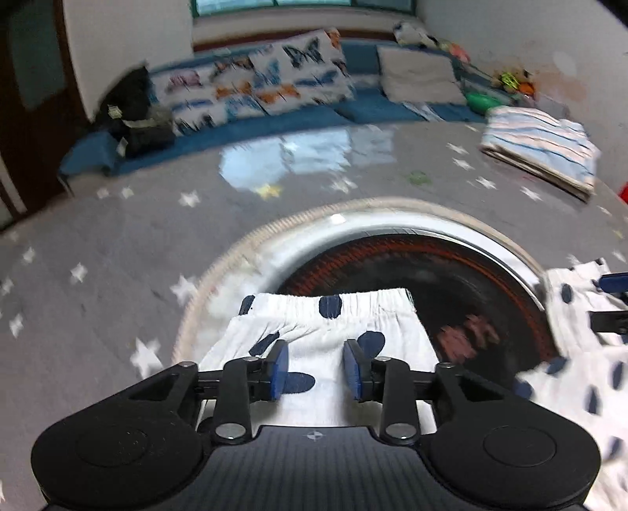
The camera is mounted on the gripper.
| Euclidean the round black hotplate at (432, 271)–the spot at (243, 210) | 6.8 inches |
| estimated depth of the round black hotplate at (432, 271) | 8.4 inches |
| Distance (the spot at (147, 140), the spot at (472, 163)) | 49.5 inches |
